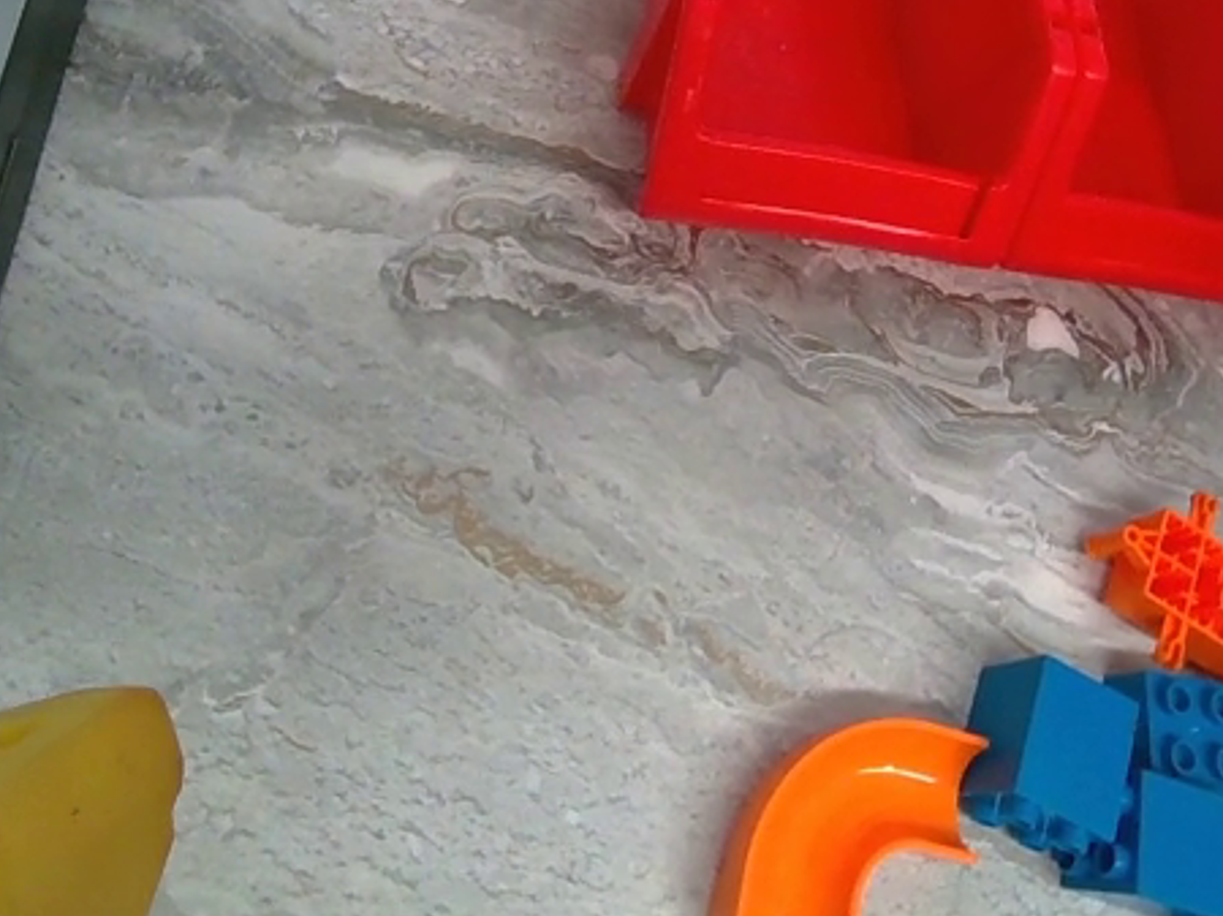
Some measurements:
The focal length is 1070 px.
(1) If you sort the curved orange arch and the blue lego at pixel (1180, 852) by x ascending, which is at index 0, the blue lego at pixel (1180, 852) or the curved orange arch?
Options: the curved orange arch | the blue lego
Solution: the curved orange arch
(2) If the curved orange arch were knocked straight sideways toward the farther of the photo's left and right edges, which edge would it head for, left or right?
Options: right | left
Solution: left
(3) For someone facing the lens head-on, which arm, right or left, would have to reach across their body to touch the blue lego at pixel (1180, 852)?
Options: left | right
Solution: right
